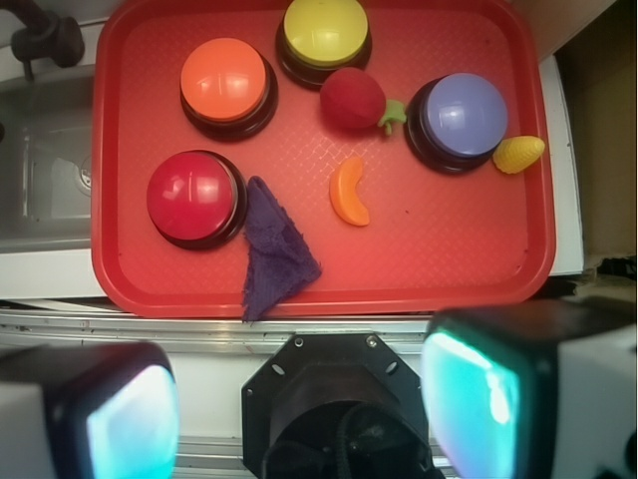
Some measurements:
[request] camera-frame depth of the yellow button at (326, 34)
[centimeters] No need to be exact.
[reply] 26 cm
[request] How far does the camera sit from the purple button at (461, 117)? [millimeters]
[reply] 260 mm
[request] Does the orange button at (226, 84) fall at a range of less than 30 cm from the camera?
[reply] yes
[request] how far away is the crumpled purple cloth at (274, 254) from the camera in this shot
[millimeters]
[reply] 267 mm
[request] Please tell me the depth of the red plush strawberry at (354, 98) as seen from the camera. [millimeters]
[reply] 252 mm
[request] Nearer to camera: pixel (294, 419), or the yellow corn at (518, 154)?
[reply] pixel (294, 419)
